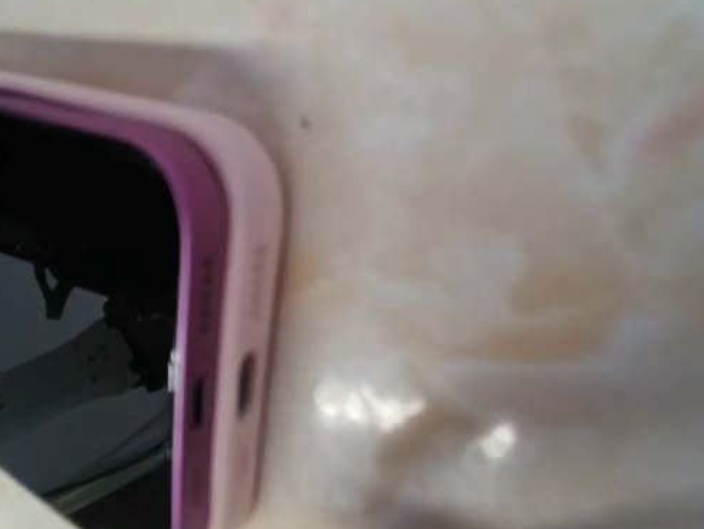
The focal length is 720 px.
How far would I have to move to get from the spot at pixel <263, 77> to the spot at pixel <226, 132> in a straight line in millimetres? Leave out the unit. 10
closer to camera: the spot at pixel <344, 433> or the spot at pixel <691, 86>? spot at pixel <691, 86>
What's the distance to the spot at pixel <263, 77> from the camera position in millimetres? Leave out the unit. 101
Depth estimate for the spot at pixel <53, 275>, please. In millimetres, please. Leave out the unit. 112
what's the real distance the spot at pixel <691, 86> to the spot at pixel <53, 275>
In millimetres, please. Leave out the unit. 97
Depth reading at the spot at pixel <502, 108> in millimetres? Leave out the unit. 86
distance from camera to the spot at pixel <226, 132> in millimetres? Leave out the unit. 100
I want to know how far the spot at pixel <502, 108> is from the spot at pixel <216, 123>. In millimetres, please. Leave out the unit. 41
